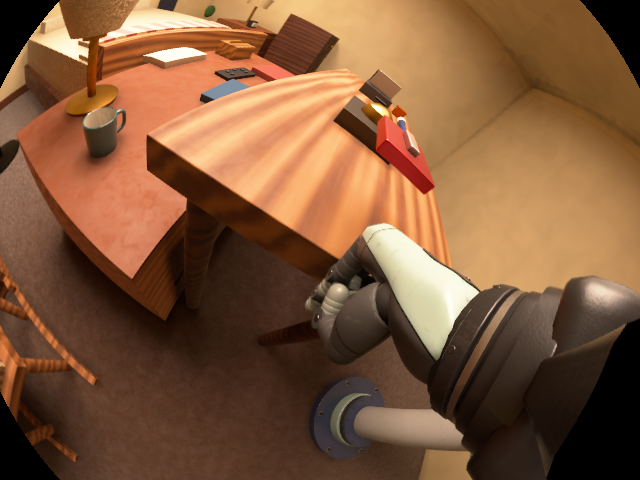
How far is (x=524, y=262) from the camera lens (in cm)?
115.1

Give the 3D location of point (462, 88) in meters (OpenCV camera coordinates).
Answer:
(2.007, -2.134, 1.986)

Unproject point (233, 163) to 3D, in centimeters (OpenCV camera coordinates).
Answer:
(-8.0, -7.1, 17.7)

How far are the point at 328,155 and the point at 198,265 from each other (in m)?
0.33

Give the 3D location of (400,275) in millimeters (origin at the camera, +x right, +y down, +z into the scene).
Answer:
(35, 16, 88)

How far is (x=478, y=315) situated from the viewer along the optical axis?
0.05m

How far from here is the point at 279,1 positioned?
62.85 inches

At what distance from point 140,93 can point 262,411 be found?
50.67 inches

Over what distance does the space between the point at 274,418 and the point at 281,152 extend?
99.4cm

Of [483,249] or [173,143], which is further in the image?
[483,249]

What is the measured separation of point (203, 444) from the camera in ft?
1.52

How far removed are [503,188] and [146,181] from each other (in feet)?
8.87

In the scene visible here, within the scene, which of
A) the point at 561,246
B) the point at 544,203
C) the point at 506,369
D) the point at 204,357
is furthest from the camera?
the point at 544,203

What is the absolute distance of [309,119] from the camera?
0.31 metres

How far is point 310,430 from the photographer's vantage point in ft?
2.32

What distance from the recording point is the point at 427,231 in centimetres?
34.9

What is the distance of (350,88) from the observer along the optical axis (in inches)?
25.16

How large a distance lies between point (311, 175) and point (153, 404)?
37.48 inches

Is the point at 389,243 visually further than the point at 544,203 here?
No

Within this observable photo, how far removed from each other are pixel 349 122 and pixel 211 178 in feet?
0.96

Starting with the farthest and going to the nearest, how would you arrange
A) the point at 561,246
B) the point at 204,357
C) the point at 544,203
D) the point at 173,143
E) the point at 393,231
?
the point at 544,203, the point at 561,246, the point at 204,357, the point at 173,143, the point at 393,231

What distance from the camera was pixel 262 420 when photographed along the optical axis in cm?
65.0

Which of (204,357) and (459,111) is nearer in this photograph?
(204,357)
